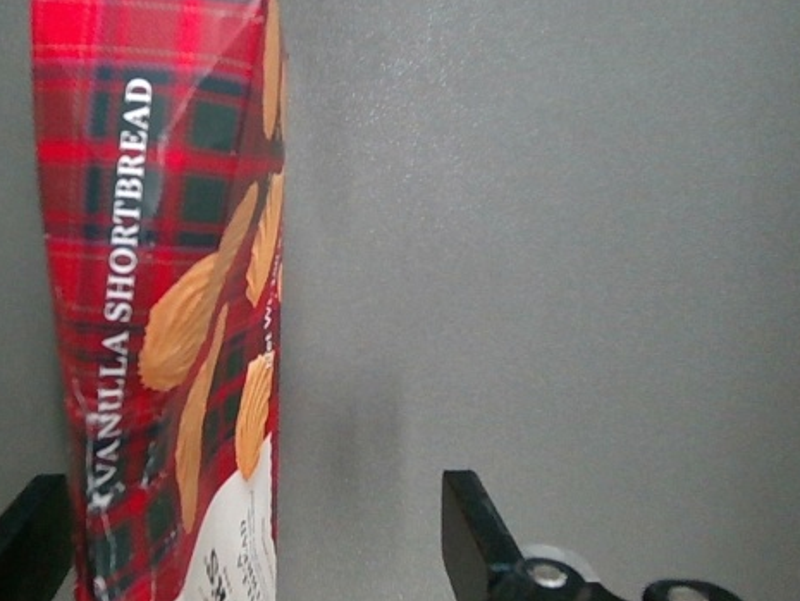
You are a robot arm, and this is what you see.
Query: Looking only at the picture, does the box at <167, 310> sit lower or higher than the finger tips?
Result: Higher
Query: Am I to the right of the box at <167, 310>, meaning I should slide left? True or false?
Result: True
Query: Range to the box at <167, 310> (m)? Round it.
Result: 0.12 meters
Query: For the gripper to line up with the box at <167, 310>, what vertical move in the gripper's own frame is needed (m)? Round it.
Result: Up: 0.05 meters
